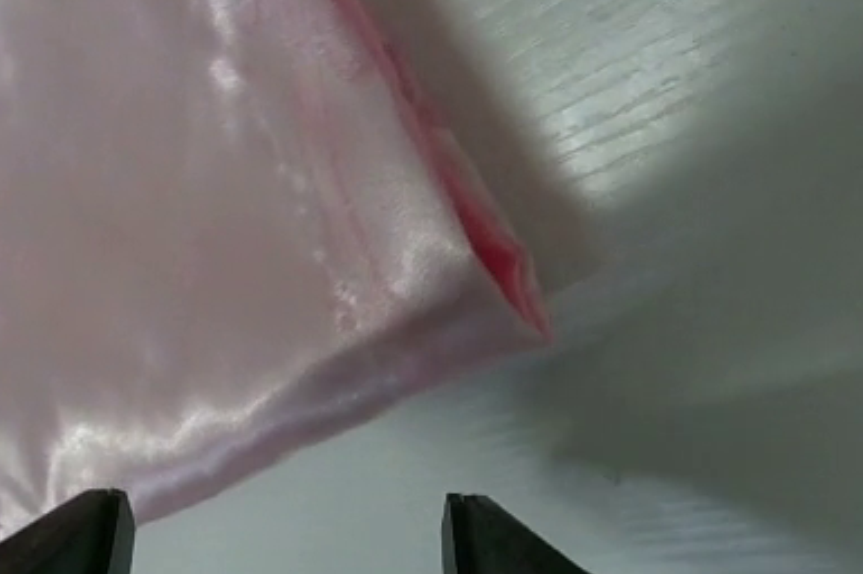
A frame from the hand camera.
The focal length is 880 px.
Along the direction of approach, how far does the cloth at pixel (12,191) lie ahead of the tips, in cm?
9.1 cm
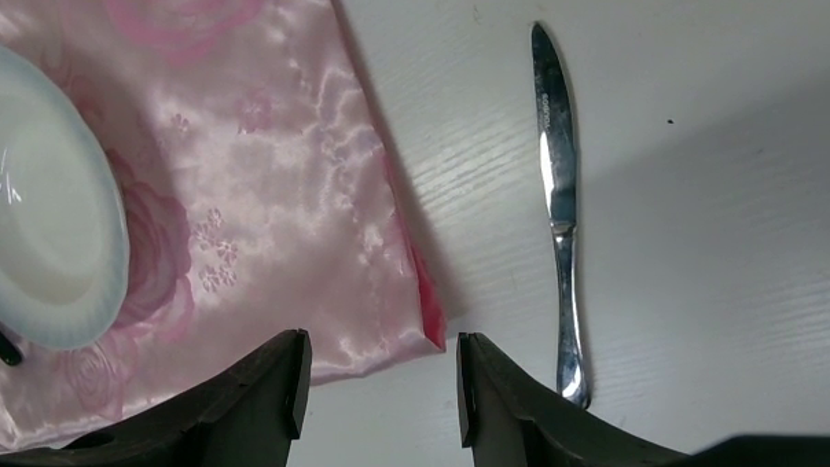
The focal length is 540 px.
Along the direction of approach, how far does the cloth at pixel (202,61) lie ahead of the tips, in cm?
20.7 cm
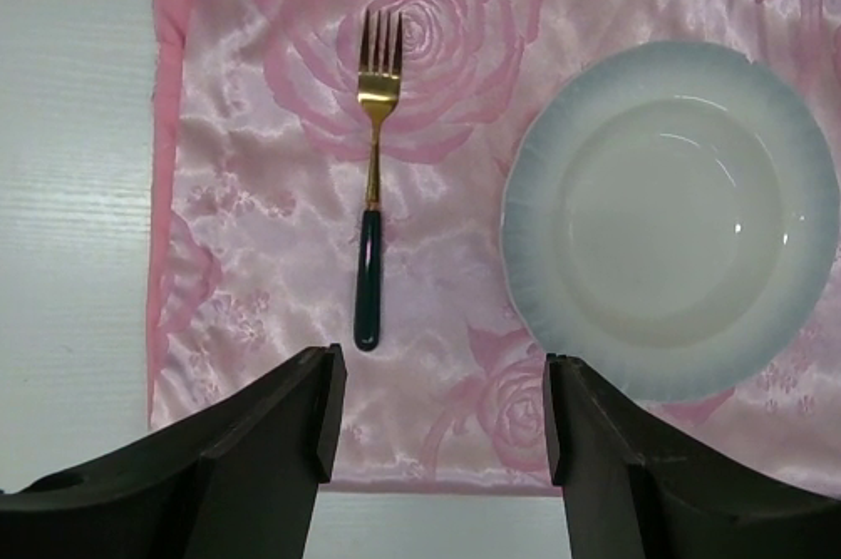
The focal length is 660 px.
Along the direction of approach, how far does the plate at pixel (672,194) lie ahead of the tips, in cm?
22.6 cm
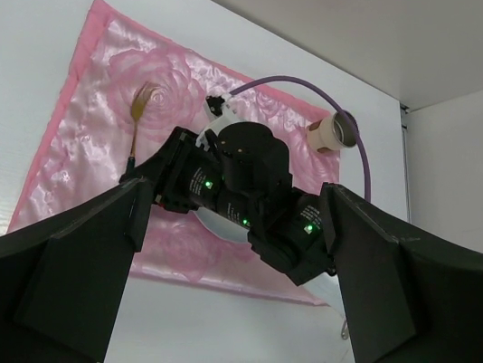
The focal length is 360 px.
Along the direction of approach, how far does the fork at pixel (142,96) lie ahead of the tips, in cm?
33.3 cm
